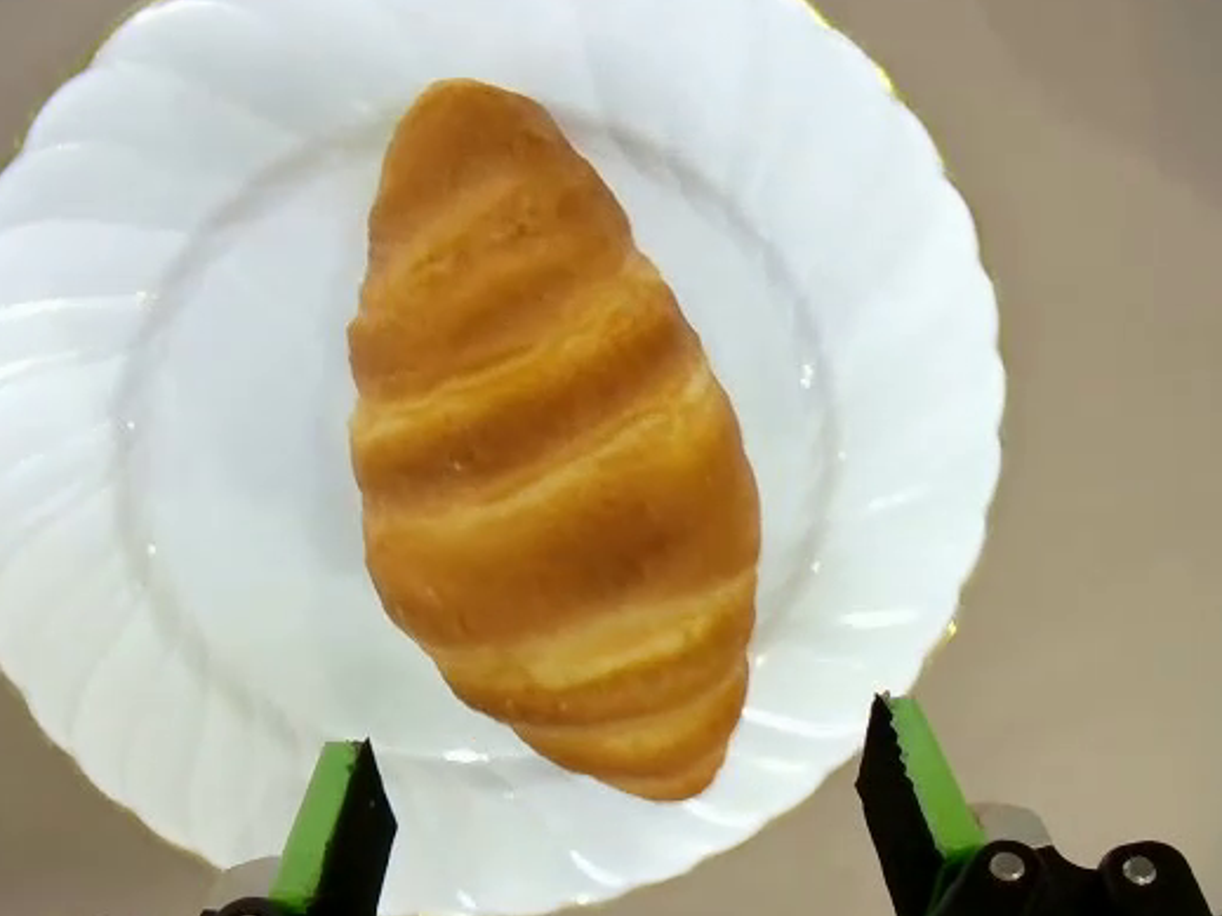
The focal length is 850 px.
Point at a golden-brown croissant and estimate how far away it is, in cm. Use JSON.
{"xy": [547, 450], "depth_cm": 12.6}
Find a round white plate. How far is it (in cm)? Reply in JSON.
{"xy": [102, 401], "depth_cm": 14.4}
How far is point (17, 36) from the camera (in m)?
0.12
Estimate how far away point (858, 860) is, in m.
0.25
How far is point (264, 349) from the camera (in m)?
0.15
